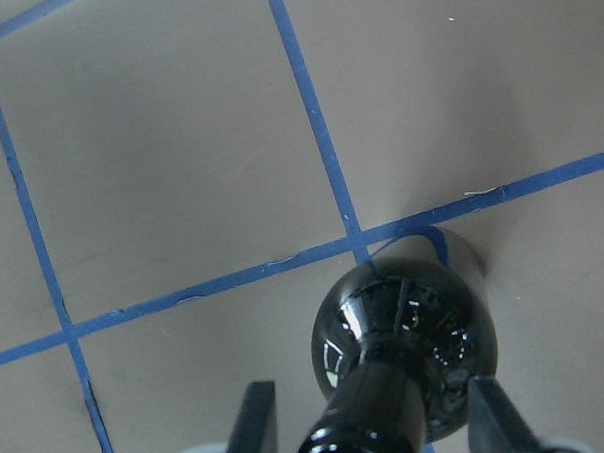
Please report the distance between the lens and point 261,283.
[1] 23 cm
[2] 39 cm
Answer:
[2]
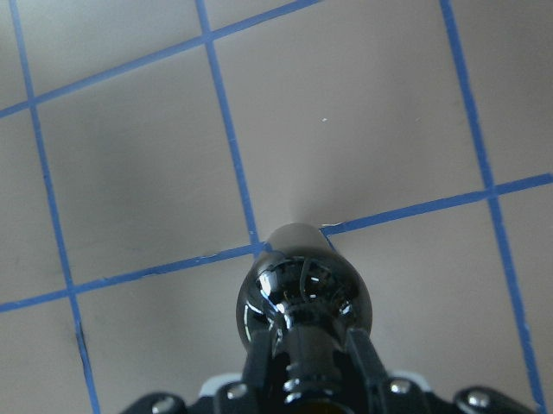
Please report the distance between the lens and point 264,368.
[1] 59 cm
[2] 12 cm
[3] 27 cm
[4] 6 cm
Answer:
[2]
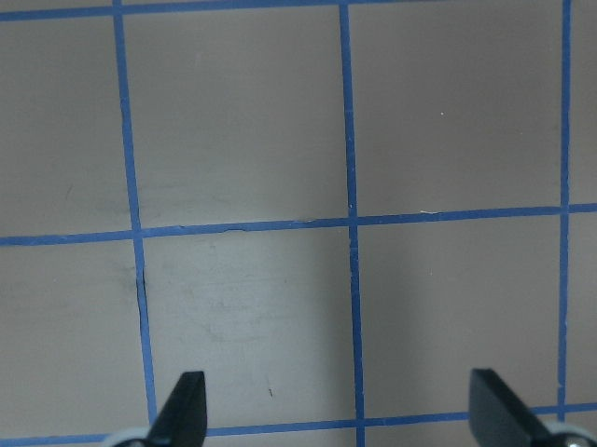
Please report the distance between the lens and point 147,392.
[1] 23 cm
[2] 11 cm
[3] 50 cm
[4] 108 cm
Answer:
[3]
